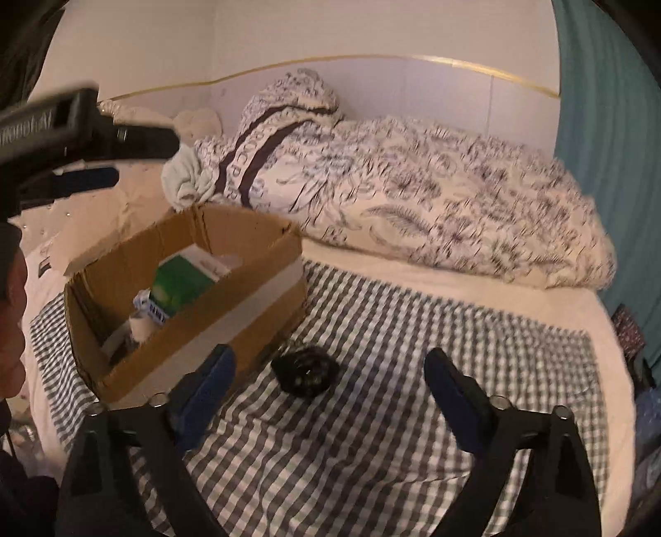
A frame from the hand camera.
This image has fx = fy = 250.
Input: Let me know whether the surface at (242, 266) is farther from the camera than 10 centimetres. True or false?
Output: true
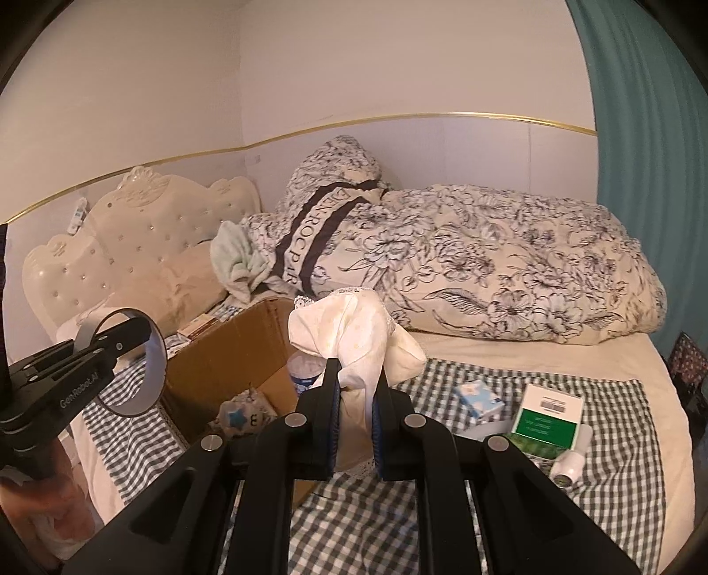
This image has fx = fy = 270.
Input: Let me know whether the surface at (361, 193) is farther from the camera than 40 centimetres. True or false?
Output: true
